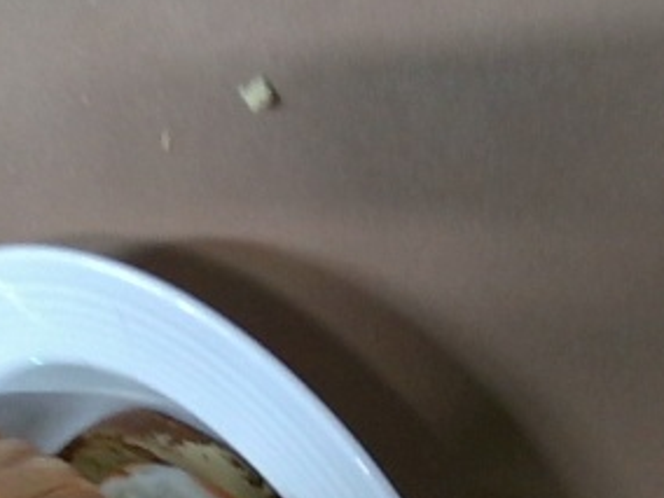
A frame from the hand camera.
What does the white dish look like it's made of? It looks like glazed ceramic, though it could be a smooth plastic.
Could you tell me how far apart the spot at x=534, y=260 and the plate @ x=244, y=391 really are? 6.3 cm.
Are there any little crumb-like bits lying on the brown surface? Yes, there are small pale bits on the brown surface.
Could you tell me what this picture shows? It shows part of a white dish with something brown and cream-coloured in it, resting on a brown surface with a couple of small pale bits nearby.
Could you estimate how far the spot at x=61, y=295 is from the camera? 20.3 cm.
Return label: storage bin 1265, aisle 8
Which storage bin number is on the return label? The label says storage bin 1265.
